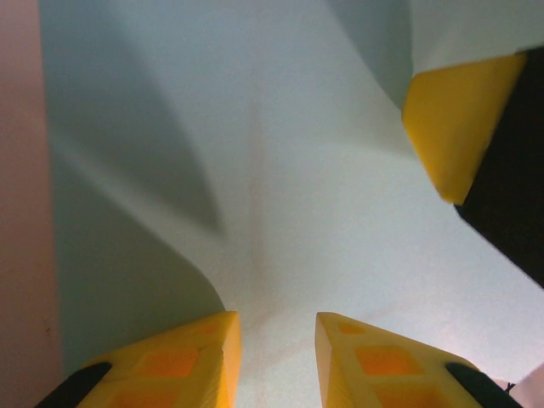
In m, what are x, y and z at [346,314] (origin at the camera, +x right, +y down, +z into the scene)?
(0.027, 0.039, 0.121)

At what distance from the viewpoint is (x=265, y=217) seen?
0.312ft

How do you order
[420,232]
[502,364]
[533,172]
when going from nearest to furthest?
[533,172], [420,232], [502,364]

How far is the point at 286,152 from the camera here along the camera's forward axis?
96mm

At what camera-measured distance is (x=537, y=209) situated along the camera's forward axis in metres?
0.067

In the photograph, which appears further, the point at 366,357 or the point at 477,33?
the point at 477,33

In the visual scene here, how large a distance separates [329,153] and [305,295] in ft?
0.150

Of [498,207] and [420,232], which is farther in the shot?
[420,232]

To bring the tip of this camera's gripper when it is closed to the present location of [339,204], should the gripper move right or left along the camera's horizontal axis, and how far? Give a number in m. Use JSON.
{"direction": "right", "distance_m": 0.021}

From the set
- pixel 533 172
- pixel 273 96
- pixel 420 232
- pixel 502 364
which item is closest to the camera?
pixel 533 172

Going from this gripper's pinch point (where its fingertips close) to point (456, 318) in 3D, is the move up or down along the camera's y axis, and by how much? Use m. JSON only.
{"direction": "down", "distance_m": 0.023}

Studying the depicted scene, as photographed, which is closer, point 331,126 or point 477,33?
point 331,126

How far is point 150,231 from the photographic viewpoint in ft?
0.255

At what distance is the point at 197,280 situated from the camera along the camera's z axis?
0.086 m

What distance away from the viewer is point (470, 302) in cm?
17.6

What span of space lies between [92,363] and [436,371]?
0.215 feet

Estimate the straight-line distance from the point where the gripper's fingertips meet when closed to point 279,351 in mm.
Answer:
16

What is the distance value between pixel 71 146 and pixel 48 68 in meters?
0.015

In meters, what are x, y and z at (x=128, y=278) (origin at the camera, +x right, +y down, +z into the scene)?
(-0.032, 0.016, 0.076)

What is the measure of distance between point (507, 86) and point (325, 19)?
0.184 feet

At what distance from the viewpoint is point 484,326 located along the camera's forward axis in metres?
0.191

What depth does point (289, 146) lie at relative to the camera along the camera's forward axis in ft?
0.316

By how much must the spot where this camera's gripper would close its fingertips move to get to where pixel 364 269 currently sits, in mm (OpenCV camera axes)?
(33, -11, 29)

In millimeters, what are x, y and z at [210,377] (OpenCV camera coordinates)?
(-11, 31, 60)

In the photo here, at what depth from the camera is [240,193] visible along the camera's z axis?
89 millimetres

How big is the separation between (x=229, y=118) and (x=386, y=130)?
6.2 cm
